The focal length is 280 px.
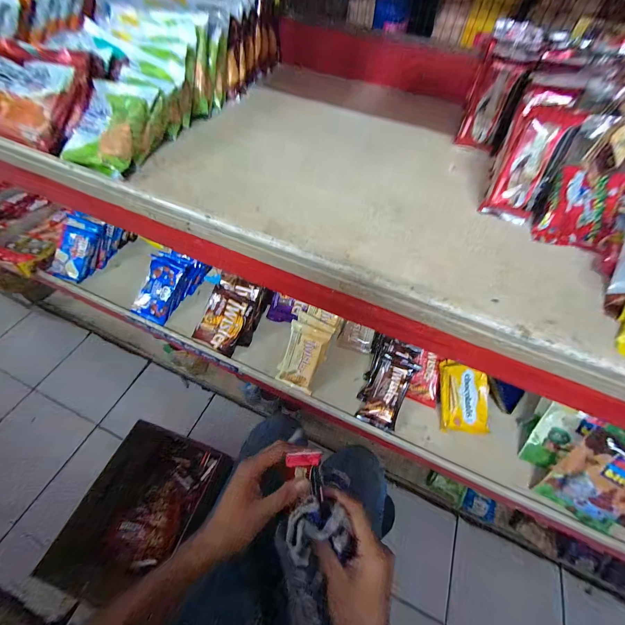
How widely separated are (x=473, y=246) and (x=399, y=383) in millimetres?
337

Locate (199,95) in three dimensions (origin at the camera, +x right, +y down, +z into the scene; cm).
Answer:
(-13.5, -26.0, 33.2)

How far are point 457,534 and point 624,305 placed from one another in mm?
923

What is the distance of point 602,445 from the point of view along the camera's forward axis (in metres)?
0.436

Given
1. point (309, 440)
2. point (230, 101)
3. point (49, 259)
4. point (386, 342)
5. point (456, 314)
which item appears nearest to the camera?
point (456, 314)

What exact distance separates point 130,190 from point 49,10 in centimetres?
33.4

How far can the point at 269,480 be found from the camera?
1.040ft

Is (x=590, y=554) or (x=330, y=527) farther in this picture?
(x=590, y=554)

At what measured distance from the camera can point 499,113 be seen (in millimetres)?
302

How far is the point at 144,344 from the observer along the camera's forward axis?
1234mm

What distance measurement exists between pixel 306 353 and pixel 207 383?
2.104 feet

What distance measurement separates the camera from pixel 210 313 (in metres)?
0.591

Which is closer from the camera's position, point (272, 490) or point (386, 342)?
point (272, 490)

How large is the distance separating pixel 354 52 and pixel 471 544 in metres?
1.211

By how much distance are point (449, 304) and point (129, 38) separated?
1.496ft

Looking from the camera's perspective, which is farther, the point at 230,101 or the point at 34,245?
the point at 34,245

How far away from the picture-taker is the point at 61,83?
274 millimetres

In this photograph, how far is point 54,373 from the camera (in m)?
1.072

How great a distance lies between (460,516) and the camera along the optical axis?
0.825 metres

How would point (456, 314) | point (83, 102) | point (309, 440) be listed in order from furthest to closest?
point (309, 440) > point (83, 102) > point (456, 314)

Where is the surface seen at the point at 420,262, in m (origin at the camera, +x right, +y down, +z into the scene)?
(0.093, -0.043, 0.238)

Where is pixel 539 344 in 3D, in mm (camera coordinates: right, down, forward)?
(156, 22, 190)

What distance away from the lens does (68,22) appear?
368 millimetres
